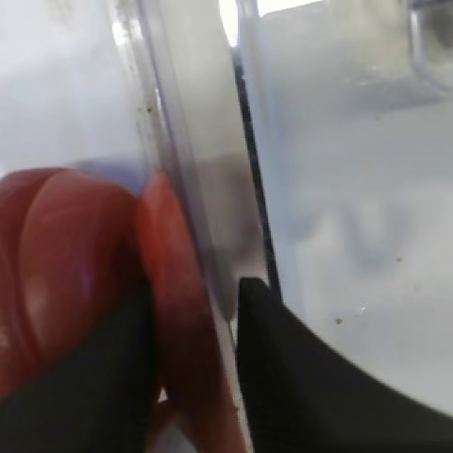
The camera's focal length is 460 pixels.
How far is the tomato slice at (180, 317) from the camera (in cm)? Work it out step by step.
Actual span ≈ 1.3 cm
Edges: (156, 324), (211, 310)
Span in the image = √((211 - 156)² + (324 - 310)²) = 57 px
Depth = focal length × actual span / span in the image = 460 × 1.3 / 57 = 10.5 cm
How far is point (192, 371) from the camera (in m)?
0.103
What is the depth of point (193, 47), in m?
0.144
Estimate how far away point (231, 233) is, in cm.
16.0
